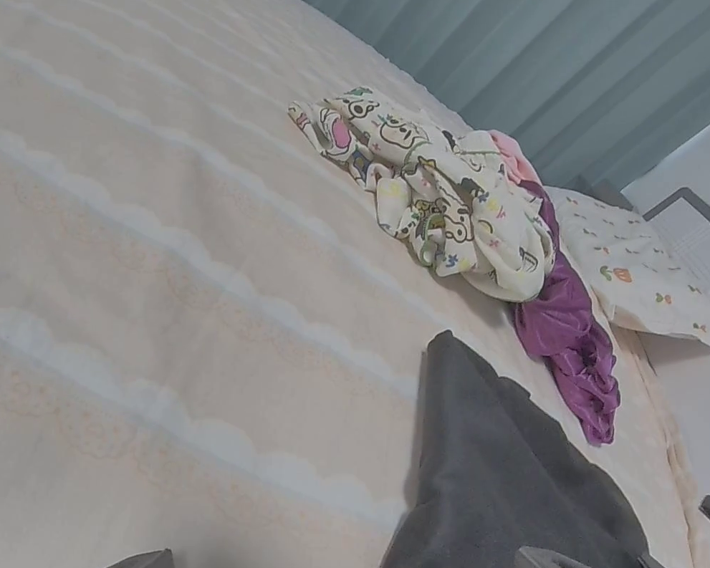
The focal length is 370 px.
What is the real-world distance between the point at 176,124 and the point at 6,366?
0.636ft

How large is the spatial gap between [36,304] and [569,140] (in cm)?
181.0

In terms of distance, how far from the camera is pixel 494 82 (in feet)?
4.550

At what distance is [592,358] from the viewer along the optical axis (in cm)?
34.3

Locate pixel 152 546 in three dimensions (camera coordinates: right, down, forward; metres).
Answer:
(-0.063, 0.077, 0.085)

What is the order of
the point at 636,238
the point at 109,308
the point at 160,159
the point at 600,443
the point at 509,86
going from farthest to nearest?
the point at 509,86, the point at 636,238, the point at 600,443, the point at 160,159, the point at 109,308

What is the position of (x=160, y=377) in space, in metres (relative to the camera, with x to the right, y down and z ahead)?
(-0.073, 0.032, 0.125)

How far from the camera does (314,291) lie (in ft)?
0.686

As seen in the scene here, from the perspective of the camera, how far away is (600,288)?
0.741m

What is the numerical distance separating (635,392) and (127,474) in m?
0.856

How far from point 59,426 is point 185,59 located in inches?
13.43

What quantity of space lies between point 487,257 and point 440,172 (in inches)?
3.10

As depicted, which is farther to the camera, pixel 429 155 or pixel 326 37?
pixel 326 37

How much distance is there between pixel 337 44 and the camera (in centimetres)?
77.8

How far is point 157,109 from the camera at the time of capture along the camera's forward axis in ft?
0.767

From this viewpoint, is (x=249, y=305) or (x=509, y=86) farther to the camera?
(x=509, y=86)

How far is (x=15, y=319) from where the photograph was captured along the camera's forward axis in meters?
0.103

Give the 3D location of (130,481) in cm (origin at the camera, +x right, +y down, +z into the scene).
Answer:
(-7.3, 6.0, 9.5)

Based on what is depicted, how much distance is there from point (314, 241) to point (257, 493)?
159 mm

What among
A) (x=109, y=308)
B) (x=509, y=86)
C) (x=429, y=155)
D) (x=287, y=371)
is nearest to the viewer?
(x=109, y=308)

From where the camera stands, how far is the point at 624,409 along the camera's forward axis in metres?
0.504

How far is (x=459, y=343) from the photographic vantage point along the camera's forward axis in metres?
0.224
